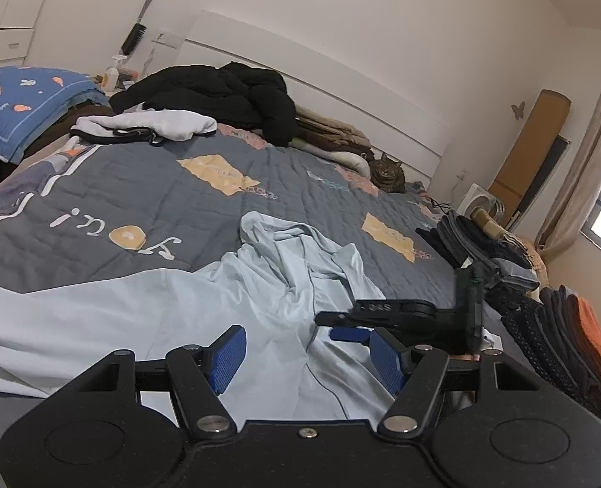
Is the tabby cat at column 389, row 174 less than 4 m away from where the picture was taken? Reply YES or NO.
YES
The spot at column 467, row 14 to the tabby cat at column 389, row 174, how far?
around 1.33 m
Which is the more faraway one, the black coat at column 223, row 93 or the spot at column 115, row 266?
the black coat at column 223, row 93
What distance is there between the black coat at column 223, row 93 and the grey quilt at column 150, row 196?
around 0.88 m
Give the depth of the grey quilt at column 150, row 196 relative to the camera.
around 0.54 m
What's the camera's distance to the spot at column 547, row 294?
around 0.69 m
